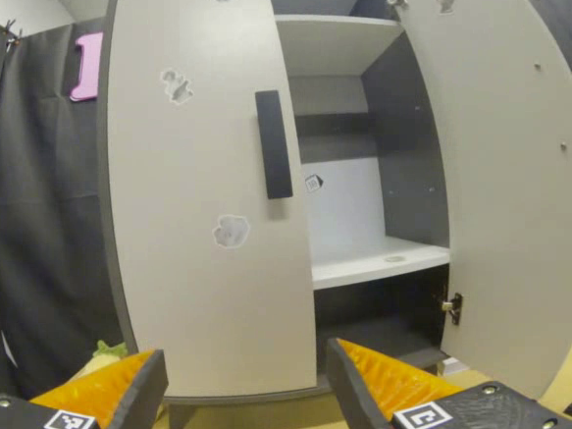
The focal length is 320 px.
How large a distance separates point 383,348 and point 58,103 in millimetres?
1230

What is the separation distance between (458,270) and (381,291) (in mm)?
320

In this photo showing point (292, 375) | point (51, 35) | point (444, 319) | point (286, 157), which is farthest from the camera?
point (51, 35)

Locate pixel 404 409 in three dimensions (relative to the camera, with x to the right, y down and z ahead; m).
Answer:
(0.043, 0.074, 0.081)

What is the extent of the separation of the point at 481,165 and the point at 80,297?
1.147m

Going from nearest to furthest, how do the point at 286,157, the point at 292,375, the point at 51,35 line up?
the point at 286,157 → the point at 292,375 → the point at 51,35

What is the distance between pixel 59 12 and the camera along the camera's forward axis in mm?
1413

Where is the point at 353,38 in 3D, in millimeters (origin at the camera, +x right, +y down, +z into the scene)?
(147, -384, 519)

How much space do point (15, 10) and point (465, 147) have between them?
7.389 ft

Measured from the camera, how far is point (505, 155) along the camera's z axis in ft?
1.092

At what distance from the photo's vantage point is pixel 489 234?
39.1 cm

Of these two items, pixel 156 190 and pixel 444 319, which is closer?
pixel 156 190

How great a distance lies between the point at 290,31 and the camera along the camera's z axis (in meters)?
0.464

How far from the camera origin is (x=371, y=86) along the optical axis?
0.697m

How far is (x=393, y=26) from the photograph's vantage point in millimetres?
473

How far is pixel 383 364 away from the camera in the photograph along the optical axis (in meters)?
0.120

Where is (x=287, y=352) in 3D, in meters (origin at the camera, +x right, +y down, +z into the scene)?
(0.009, 0.230, 0.421)

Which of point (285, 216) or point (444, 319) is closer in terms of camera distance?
point (285, 216)

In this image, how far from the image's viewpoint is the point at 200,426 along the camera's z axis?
0.486 meters

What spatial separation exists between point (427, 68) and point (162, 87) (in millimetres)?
438

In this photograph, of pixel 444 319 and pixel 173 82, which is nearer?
pixel 173 82

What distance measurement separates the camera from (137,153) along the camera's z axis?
37.9cm

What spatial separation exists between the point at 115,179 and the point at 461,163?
1.692 feet
